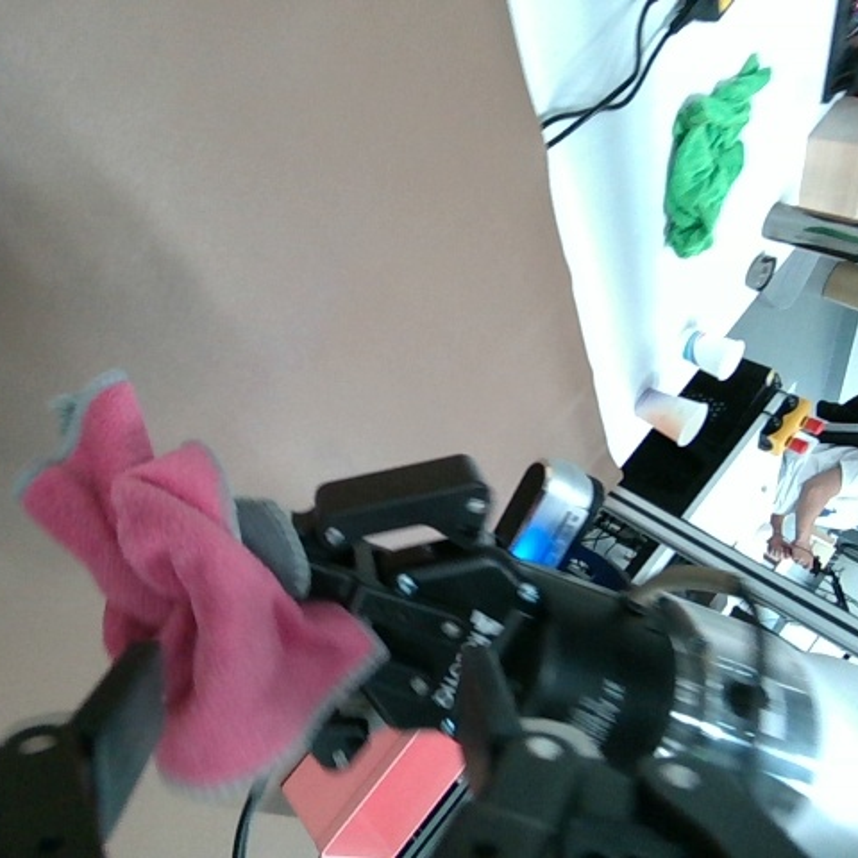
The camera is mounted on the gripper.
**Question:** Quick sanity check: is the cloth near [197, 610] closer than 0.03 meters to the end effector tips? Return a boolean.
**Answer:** False

